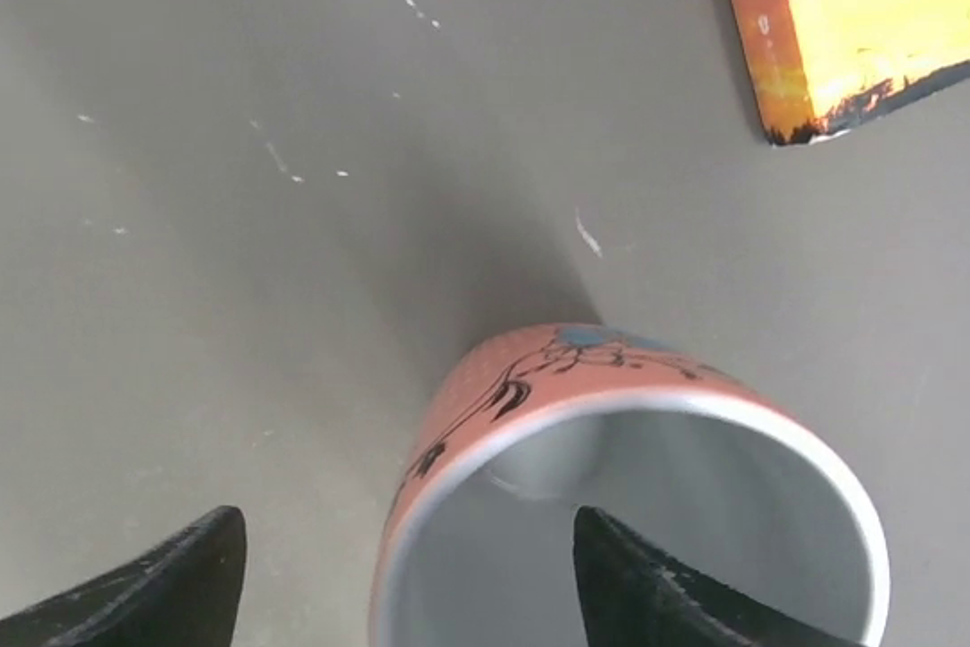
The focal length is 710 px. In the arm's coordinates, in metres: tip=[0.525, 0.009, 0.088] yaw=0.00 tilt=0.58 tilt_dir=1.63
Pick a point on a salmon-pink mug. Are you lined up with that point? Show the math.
Salmon-pink mug: pixel (560, 418)
Where the gripper would land: (409, 520)
Error right in the image ≈ 0.023 m
Error up in the image ≈ 0.036 m
Image right, in the arm's axes = (cos(yaw), sin(yaw)) = (cos(0.00), sin(0.00)) = (1.000, 0.000)
Image up, in the arm's axes = (-sin(yaw), cos(yaw)) = (0.000, 1.000)
Move = error right × image right + error up × image up = 0.023 × (1.000, 0.000) + 0.036 × (0.000, 1.000) = (0.023, 0.036) m
Goal = tip + move = (0.525, 0.009) + (0.023, 0.036) = (0.548, 0.045) m
Distance to move = √(0.023² + 0.036²) = 0.043 m
Lined up (within 0.02 m)? 0.043 ≥ 0.02, so no
